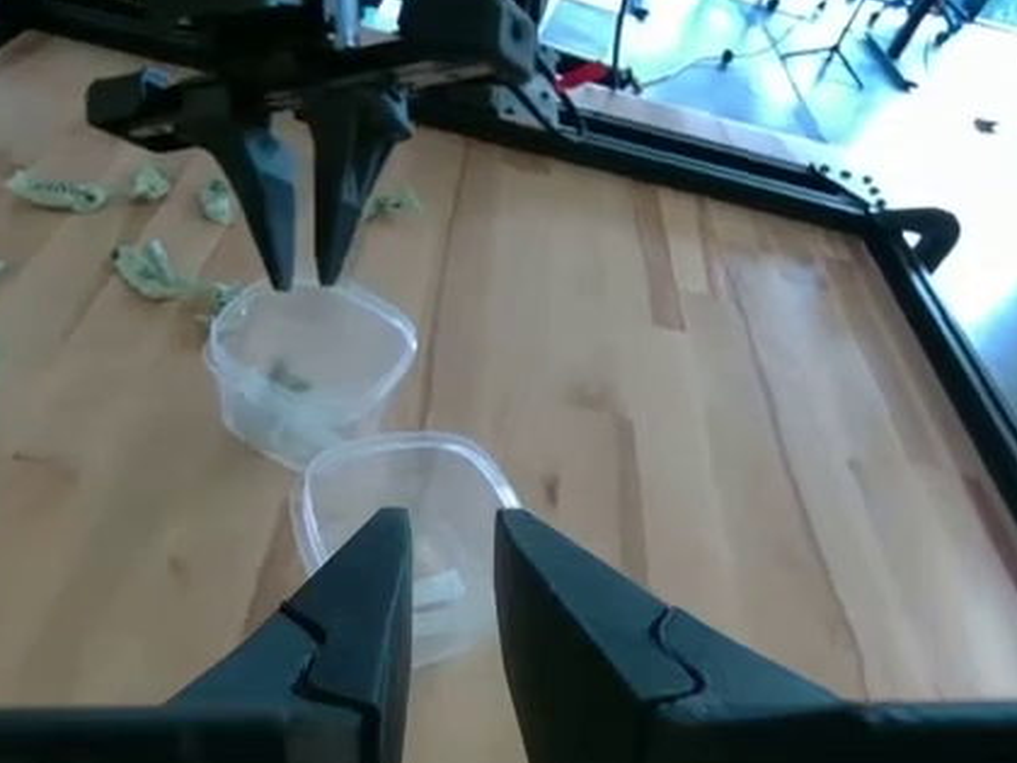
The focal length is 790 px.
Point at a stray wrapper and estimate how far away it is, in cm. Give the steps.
Position in the image: (47, 192)
Opposite edges: (5, 183), (105, 203)
Apparent size = sqrt((105 - 5)^2 + (203 - 183)^2) = 102 px
True size ≈ 6.1 cm
Depth = focal length * true size / apparent size = 790 * 6.1 / 102 = 47.2 cm
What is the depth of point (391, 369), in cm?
38.6
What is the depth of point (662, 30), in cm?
358.5
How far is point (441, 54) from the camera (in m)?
0.285
